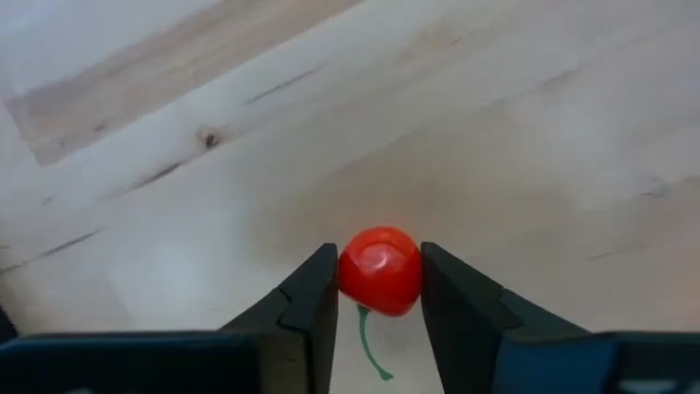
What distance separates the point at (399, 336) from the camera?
It's about 12.5 cm away.

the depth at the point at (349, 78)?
Close to 10.8 cm.

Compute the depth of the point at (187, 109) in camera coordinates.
Maybe 11.5 cm.

